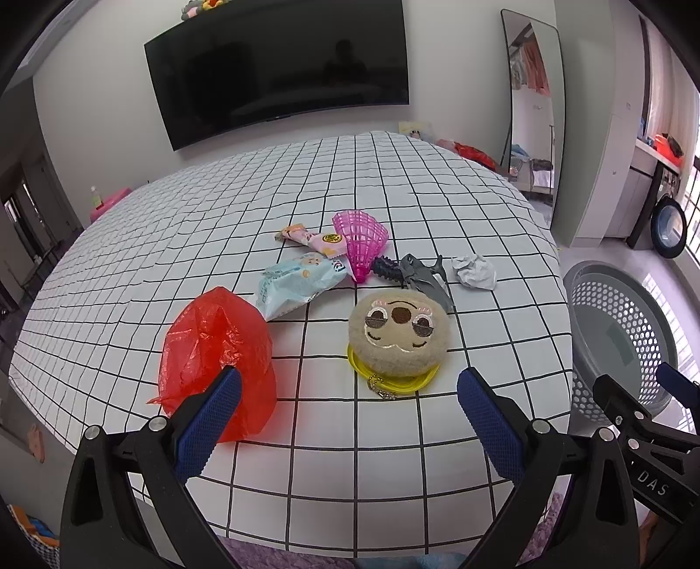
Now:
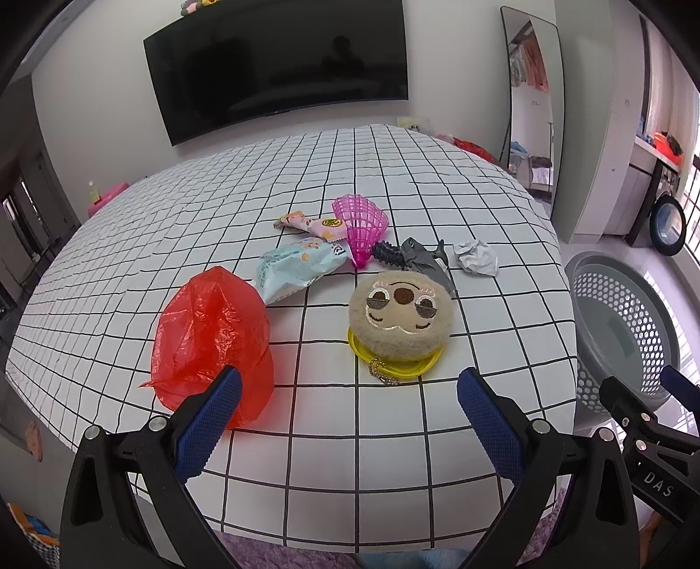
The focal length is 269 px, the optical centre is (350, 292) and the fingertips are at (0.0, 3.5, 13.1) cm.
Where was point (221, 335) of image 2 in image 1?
[225, 356]
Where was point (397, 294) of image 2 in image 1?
[394, 313]
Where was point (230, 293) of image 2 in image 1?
[234, 316]
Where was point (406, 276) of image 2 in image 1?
[404, 295]
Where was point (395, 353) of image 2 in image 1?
[393, 370]
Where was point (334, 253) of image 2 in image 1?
[334, 269]
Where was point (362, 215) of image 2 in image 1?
[362, 230]
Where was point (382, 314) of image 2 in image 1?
[380, 333]
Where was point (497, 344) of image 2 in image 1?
[493, 358]
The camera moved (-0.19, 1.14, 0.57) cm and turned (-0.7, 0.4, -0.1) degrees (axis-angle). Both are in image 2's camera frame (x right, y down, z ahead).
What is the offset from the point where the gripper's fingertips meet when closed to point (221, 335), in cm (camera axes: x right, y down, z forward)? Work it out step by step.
Match in image 1: (225, 356)
Lens distortion: too large to triangulate
Depth by eye ~ 13.4 cm
Right of the camera ~ -7.1 cm
Down from the camera ~ 2.3 cm
Offset = (right, down, depth) - fingertips = (-7.1, 2.3, 13.4) - (0.0, 3.5, 13.1) = (-7.1, -1.2, 0.3) cm
If I closed now, would that point be between the fingertips? no
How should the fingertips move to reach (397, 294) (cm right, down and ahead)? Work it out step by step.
Match in image 1: (394, 313)
Lens distortion: small
Corrected for the turn = (394, 313) rotated by (0.7, -0.4, 0.1) degrees = (392, 310)
Parallax in y = 310 - 294 = 16 px
Pixels from centre = 310 - 292 = 18 px
Depth = (focal length * move down - pixels from centre * move ahead) / parallax = (269 * 1.14 - 18 * 0.57) / 16 = (306.66 - 10.26) / 16 = 296.4 / 16 = 18.5 cm
Right of the camera = (x - centre x) * depth / focal length = (397 - 350) * 18.5 / 269 = 3.2 cm
Down from the camera = (y - centre y) * depth / focal length = (294 - 292) * 18.5 / 269 = 0.1 cm
Offset = (right, down, depth) - fingertips = (3.2, 0.1, 18.5) - (0.0, 3.5, 13.1) = (3.2, -3.4, 5.4) cm
If I closed now, would that point be between the fingertips? no
